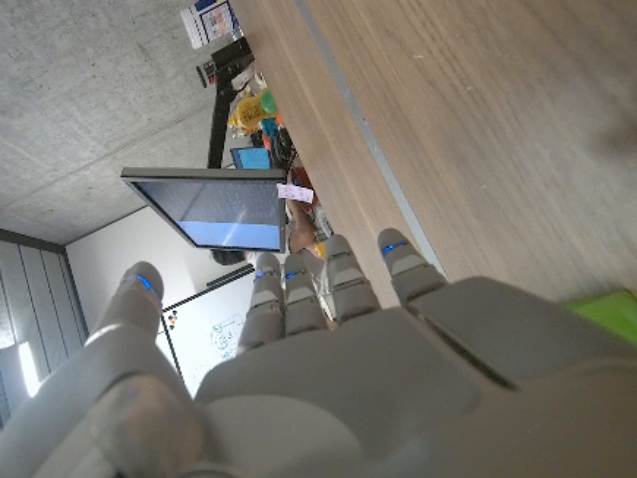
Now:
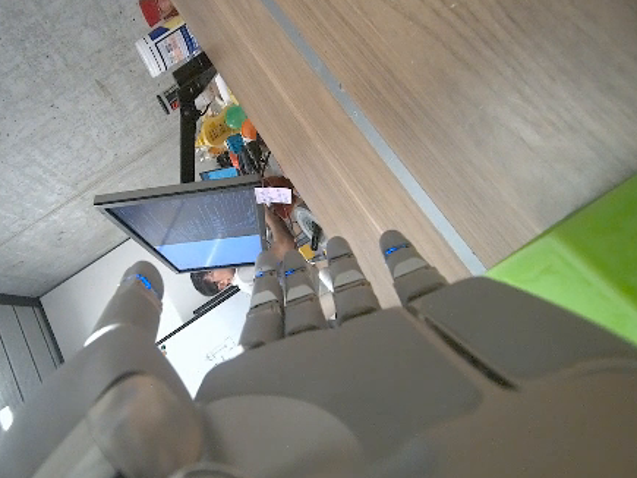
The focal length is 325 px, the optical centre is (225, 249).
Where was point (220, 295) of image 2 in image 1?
[234, 272]
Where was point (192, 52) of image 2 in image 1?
[235, 29]
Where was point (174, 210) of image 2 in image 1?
[197, 191]
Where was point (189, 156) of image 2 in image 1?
[219, 137]
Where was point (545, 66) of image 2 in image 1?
[541, 173]
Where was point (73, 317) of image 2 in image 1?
[94, 270]
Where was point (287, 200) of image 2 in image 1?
[308, 199]
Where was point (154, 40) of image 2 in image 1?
[199, 11]
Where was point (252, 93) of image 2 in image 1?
[285, 93]
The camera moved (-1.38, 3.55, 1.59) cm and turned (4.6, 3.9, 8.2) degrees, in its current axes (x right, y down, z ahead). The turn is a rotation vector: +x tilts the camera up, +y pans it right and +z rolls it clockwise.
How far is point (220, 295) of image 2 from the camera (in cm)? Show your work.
In image 1: (234, 272)
Lens distortion: small
Corrected for the turn = (234, 272) rotated by (-4.6, -3.9, -8.2) degrees = (217, 298)
Parallax in x = 217 - 220 = -3 px, too small to triangulate
Estimated depth: about 209.5 cm
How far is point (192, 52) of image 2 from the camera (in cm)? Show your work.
In image 1: (235, 29)
Lens distortion: small, but non-square pixels can throw off triangulation
Estimated depth: about 105.6 cm
